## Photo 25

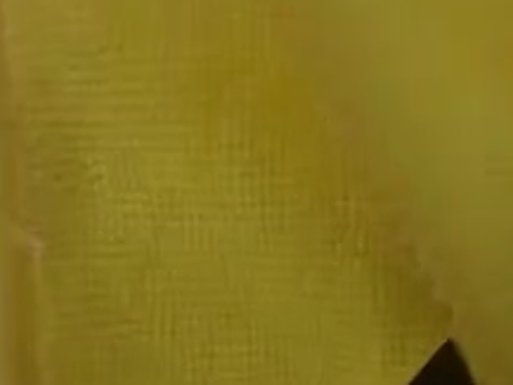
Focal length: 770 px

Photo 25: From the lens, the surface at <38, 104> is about 12 cm away.
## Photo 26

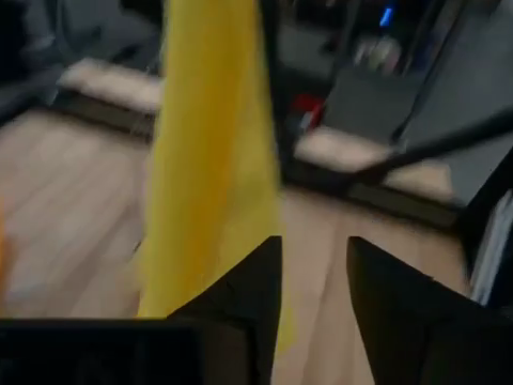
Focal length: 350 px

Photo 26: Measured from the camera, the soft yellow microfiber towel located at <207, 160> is 14 cm away.
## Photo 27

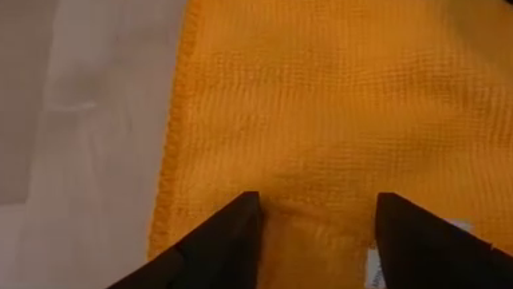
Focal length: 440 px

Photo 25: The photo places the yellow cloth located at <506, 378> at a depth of 8 cm.
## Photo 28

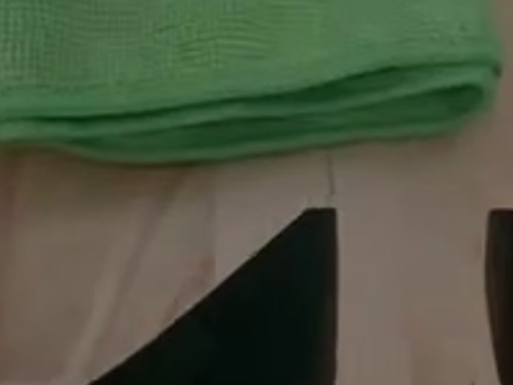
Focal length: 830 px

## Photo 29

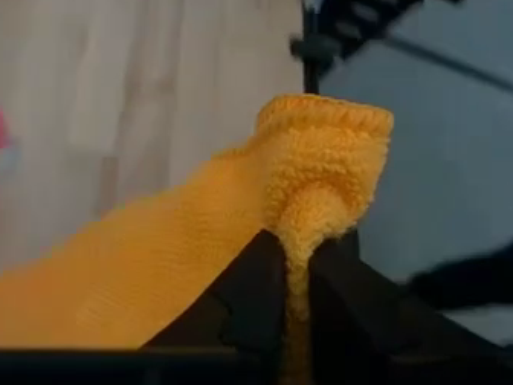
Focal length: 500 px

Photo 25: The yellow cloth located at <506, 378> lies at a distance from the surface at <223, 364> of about 5 cm.
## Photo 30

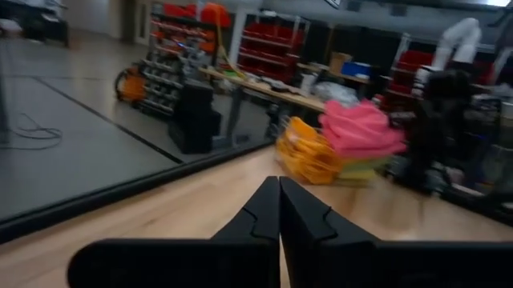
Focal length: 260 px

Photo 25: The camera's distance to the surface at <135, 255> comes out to 12 cm.
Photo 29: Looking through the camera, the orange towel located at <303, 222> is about 10 cm away.
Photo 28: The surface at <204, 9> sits 19 cm from the camera.
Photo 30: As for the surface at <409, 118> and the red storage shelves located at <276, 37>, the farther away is the red storage shelves located at <276, 37>.
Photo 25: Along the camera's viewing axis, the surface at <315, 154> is 12 cm out.
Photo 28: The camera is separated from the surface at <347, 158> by 21 cm.
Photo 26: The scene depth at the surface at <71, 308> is 37 cm.
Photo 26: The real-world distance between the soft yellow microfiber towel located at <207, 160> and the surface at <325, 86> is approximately 199 cm.
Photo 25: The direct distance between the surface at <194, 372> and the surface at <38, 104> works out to 4 cm.
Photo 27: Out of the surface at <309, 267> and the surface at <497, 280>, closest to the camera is the surface at <497, 280>.
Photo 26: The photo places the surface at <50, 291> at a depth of 38 cm.
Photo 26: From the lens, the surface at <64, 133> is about 56 cm away.
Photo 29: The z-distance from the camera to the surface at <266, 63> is 55 cm.
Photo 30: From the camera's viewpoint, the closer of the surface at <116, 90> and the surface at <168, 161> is the surface at <168, 161>.
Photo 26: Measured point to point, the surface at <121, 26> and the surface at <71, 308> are 258 cm apart.
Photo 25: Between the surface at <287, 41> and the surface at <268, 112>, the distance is 1 cm.
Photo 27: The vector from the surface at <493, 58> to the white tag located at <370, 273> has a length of 7 cm.
